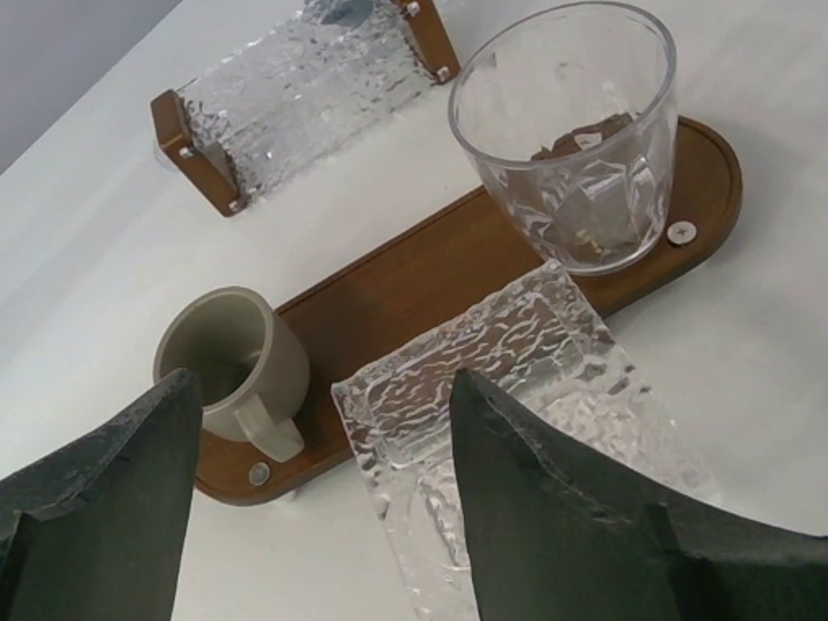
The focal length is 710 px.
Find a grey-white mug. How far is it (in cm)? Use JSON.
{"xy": [229, 339], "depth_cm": 35.8}
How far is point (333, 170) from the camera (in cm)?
47.4
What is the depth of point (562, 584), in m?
0.080
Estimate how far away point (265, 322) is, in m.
0.320
